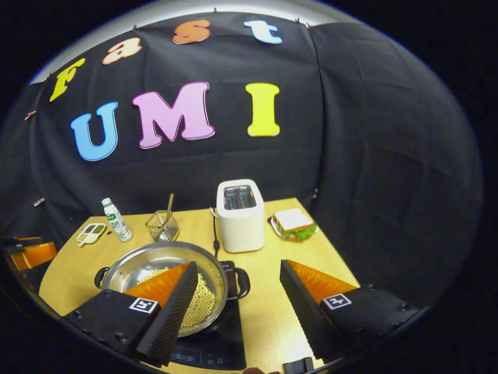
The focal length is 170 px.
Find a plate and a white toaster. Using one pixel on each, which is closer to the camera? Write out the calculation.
Plate: at (276, 230), depth ≈ 52.4 cm
White toaster: at (240, 215), depth ≈ 40.4 cm
Compare the depths: 40.4 < 52.4
Answer: white toaster
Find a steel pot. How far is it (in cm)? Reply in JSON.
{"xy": [147, 259], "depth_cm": 34.0}
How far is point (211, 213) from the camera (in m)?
0.703
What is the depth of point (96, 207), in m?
0.750
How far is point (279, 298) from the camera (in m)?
0.303
